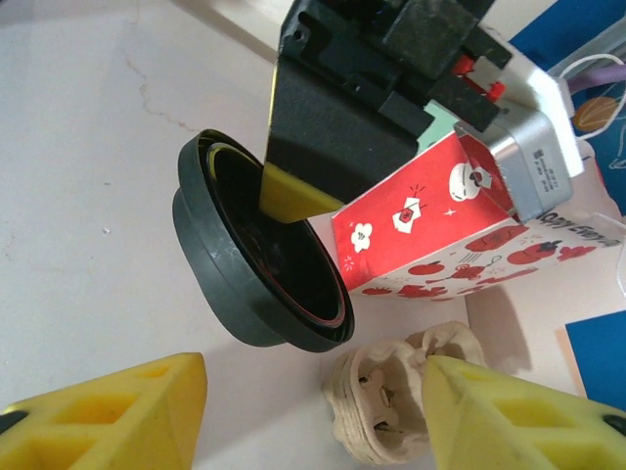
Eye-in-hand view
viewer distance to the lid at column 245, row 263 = 103 mm.
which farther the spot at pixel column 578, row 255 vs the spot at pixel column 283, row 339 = The spot at pixel column 578, row 255.
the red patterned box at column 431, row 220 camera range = 388 mm.
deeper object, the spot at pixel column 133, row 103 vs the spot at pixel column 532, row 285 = The spot at pixel column 532, row 285.
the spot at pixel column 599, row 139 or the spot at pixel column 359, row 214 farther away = The spot at pixel column 599, row 139.
